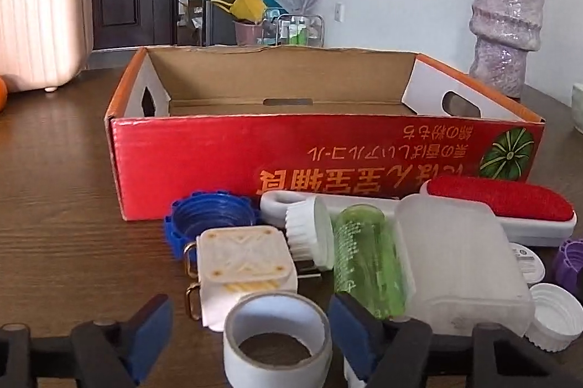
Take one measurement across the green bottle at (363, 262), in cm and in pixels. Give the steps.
Physical size ≈ 3.1 cm
Edge pixels: (334, 266), (398, 259)
Apparent size = √((398 - 334)² + (266 - 259)²) = 64 px
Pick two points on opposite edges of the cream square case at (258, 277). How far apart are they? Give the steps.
Physical size ≈ 4.2 cm
Edge pixels: (198, 282), (297, 274)
Apparent size = √((297 - 198)² + (282 - 274)²) = 99 px
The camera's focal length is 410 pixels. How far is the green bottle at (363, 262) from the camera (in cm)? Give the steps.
Depth = focal length × physical size / apparent size = 410 × 3.1 / 64 = 19.9 cm
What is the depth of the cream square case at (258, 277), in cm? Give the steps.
Depth = focal length × physical size / apparent size = 410 × 4.2 / 99 = 17.4 cm
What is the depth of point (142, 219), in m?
0.259
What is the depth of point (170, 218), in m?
0.227
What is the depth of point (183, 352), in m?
0.174
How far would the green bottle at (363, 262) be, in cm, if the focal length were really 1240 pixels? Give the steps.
Depth = focal length × physical size / apparent size = 1240 × 3.1 / 64 = 60.1 cm
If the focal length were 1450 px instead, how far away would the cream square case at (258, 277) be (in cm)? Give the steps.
Depth = focal length × physical size / apparent size = 1450 × 4.2 / 99 = 61.5 cm
